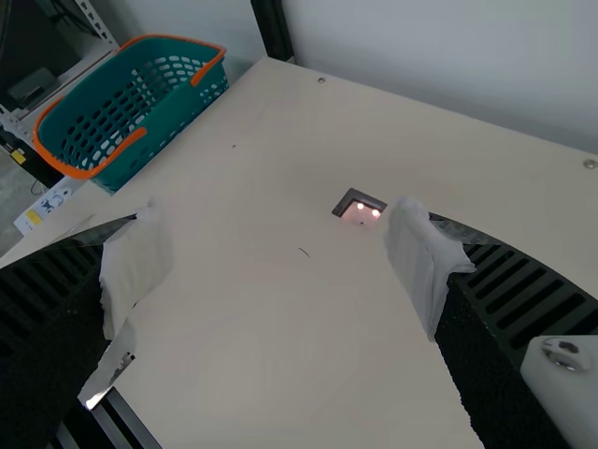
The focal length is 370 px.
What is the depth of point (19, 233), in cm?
117.8
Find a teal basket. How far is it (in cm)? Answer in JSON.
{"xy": [177, 130], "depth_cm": 69.9}
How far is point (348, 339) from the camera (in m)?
0.432
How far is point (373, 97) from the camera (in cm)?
62.7
